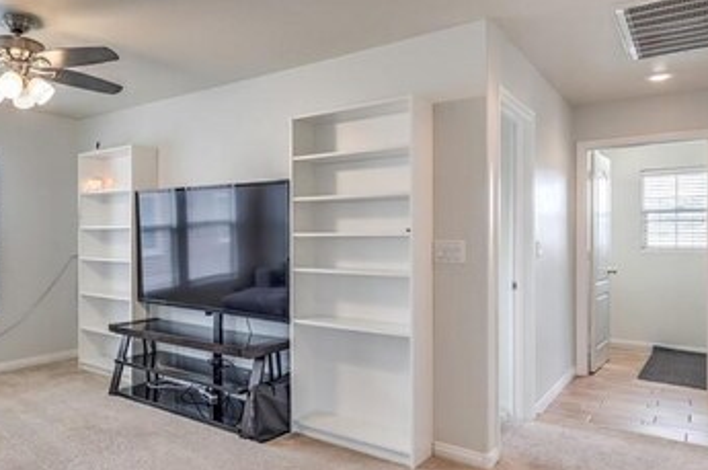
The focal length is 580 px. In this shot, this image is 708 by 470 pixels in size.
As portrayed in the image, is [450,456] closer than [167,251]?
Yes

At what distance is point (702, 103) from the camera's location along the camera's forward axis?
208 inches

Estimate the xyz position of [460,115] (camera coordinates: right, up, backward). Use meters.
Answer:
(0.55, 0.66, -3.43)

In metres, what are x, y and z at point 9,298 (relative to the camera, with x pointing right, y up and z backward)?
(-3.18, -0.58, -4.79)

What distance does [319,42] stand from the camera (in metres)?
3.58

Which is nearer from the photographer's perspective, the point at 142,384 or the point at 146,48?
the point at 146,48

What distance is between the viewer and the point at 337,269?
11.7ft

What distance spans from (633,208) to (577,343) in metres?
2.39

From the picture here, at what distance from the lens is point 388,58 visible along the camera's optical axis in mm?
3695

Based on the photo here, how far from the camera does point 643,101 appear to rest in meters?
5.40

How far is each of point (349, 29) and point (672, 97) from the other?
3186mm

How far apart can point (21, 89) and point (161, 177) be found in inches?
82.6

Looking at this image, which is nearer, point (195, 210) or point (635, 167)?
point (195, 210)

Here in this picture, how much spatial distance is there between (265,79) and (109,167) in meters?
1.92

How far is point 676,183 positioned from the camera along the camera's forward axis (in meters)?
7.19

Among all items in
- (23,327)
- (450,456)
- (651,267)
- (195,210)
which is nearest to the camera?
(450,456)

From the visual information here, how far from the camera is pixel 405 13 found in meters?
3.21

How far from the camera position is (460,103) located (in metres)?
3.43

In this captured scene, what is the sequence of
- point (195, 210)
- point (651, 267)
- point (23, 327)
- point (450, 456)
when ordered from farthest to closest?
point (651, 267) > point (23, 327) > point (195, 210) > point (450, 456)

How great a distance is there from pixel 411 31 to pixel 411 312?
1609 millimetres

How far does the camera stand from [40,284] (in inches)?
199

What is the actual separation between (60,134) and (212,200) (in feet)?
7.60

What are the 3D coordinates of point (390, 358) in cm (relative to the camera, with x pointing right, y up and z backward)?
(19, -75, -361)
